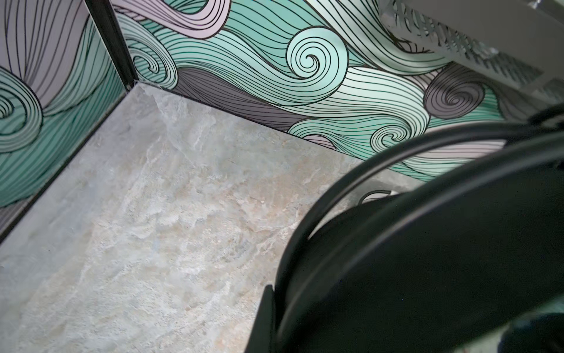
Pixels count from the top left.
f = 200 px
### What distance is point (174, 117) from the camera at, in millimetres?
Its depth is about 500 millimetres.

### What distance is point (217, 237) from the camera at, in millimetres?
Its depth is about 400 millimetres.

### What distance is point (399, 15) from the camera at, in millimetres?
Its depth is about 226 millimetres.

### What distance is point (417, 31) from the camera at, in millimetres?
Its depth is about 232 millimetres.

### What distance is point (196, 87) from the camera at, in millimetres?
Its depth is about 536 millimetres.

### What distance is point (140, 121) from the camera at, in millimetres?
Its depth is about 472 millimetres.

